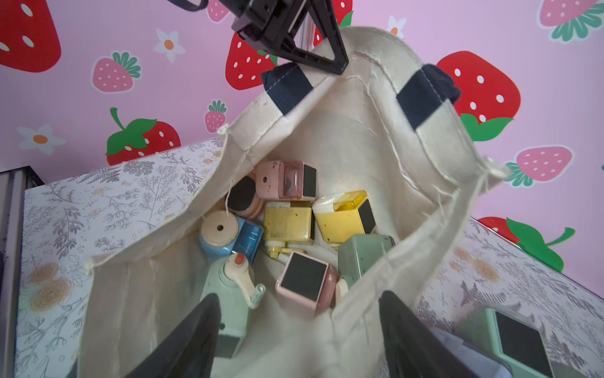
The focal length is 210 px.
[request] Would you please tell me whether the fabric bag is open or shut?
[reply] Open
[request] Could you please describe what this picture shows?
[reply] A cream-coloured fabric bag holding several small pastel and yellow objects with dark faces sits on a floral-patterned surface, with a pink strawberry-print backdrop behind it and black gripper parts at the edges of the view.
[request] distance camera the spot at (48,175)
Answer in cm. A rough figure will do. Tell me briefly.
[reply] Depth: 46 cm.
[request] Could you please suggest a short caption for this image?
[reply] Small colourful objects in a cream fabric bag
[request] does the spot at (538,50) exceed 70 cm in distance from the camera
[reply] No
